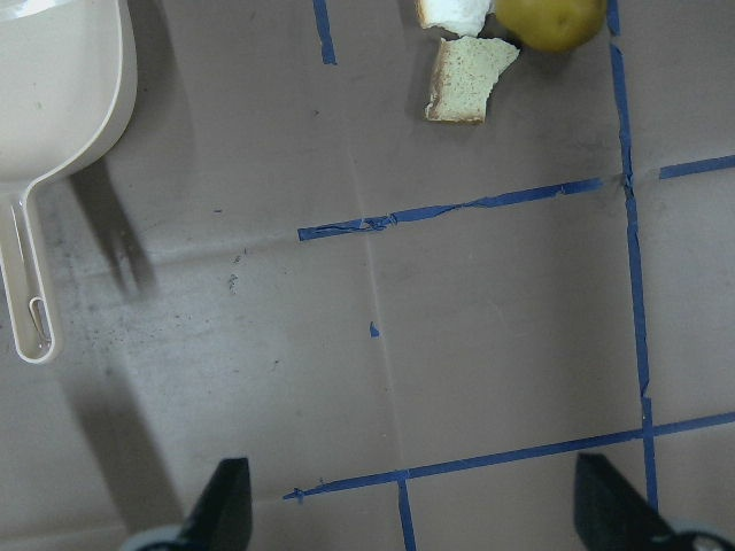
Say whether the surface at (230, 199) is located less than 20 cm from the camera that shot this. no
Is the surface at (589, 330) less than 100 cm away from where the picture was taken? yes
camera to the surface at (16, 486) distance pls It's about 49.6 cm away.
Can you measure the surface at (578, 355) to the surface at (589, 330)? Around 2.5 cm, point to point.
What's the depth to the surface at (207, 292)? About 47.0 cm from the camera.
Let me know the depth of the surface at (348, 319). It's 47.7 cm away.
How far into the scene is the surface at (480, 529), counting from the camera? 51.5 cm or so.
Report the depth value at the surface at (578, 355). It's roughly 48.8 cm from the lens.
